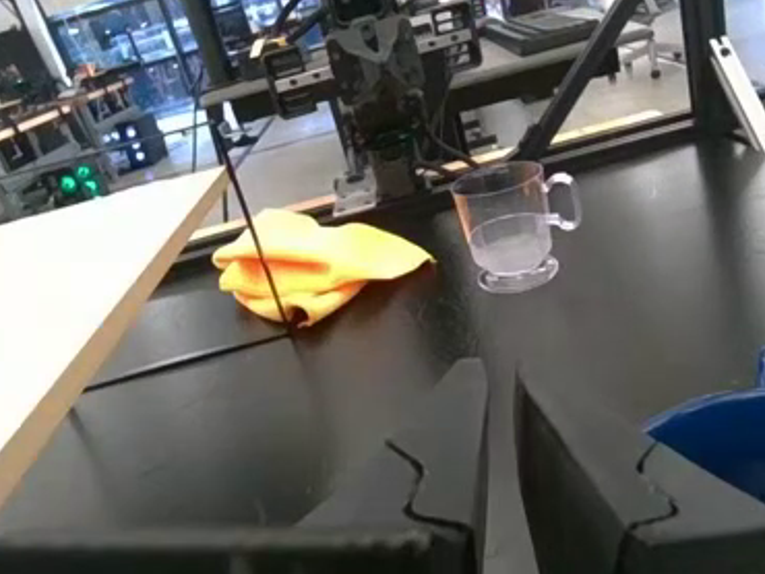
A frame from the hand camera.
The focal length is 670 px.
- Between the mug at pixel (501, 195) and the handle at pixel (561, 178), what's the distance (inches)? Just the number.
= 1.9
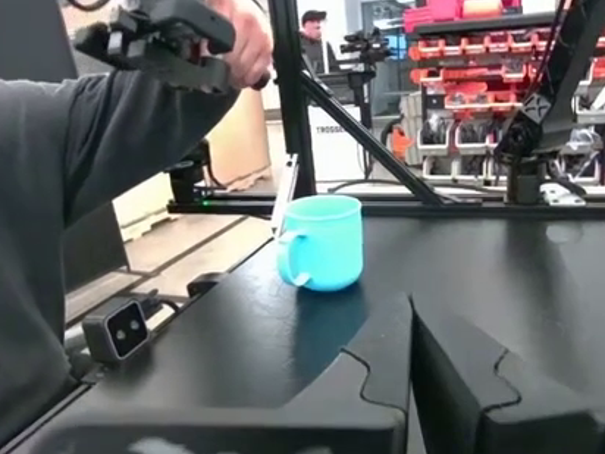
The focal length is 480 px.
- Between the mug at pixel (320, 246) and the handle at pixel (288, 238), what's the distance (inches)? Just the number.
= 1.4
